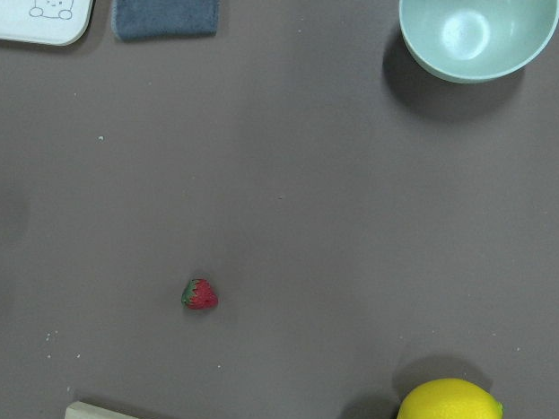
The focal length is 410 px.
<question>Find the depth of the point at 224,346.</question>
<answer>44.0 cm.</answer>
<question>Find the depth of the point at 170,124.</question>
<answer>46.7 cm.</answer>
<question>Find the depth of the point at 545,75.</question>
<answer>39.9 cm.</answer>
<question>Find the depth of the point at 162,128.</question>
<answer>46.8 cm.</answer>
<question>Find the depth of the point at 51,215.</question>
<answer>48.7 cm.</answer>
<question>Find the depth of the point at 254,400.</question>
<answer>43.1 cm.</answer>
